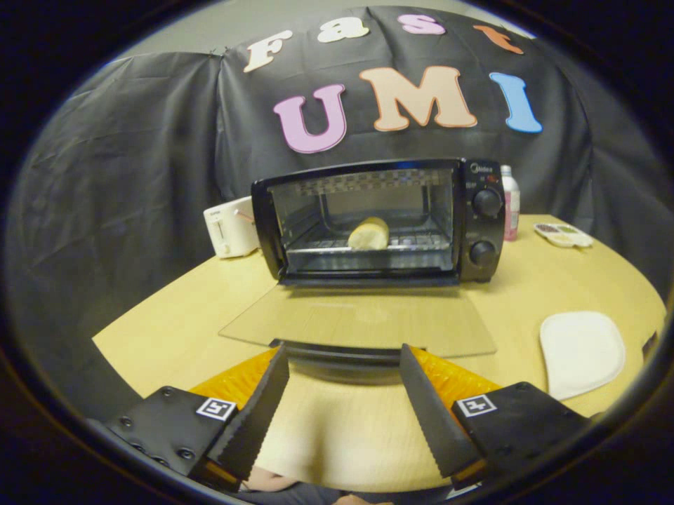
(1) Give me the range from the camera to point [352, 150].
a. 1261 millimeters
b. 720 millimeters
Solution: b.
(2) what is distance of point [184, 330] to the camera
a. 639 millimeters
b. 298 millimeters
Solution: b.
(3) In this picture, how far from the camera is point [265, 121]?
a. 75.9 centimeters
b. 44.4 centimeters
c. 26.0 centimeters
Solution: a.
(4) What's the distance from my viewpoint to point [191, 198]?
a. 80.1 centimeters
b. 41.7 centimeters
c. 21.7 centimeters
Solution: a.
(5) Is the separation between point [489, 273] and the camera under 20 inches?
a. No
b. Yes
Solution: b.
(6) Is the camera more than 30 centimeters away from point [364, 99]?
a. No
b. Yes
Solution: b.
